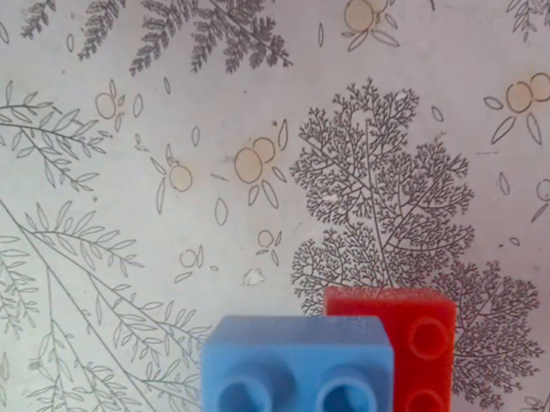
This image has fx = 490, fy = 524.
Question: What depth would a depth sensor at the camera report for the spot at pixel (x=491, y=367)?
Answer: 169 mm

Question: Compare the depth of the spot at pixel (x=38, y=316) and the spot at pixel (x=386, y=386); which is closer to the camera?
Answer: the spot at pixel (x=386, y=386)

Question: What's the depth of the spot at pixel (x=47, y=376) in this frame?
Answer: 176 mm

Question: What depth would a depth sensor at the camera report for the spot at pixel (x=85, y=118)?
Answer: 176 mm

